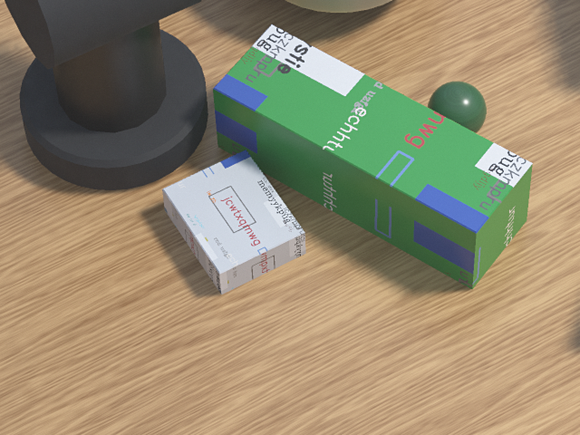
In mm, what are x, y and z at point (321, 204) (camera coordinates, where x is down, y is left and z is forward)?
(-9, -22, 1609)

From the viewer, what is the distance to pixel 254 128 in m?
1.590

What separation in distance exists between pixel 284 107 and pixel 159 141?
96 millimetres

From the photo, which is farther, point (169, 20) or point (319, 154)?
point (169, 20)

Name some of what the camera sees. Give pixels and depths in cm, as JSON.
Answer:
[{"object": "box", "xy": [373, 155], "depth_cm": 154.8}]

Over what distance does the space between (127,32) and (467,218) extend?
26.0 cm

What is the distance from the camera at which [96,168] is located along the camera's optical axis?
1.597m

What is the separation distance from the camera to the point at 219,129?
5.320 feet

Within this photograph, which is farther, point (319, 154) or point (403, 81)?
point (403, 81)

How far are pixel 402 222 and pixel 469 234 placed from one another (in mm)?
61

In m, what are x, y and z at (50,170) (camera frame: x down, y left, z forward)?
(-0.034, 0.173, 1.628)

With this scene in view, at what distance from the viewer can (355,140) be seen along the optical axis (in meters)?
1.556

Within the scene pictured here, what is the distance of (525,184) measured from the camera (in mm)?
1551

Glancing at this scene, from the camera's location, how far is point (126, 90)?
5.167 feet

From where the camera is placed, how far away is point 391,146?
1.552m

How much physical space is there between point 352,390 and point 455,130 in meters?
0.194

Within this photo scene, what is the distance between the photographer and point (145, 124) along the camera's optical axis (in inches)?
63.48

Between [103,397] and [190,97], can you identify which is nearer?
[103,397]
